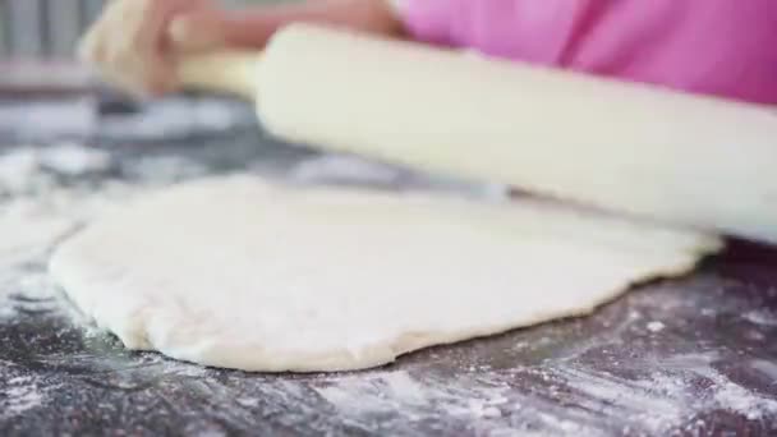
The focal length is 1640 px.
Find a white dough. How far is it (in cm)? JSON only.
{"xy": [346, 268], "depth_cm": 74.3}
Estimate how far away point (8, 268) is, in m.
0.745
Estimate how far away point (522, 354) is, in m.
0.669
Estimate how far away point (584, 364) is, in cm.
66.1
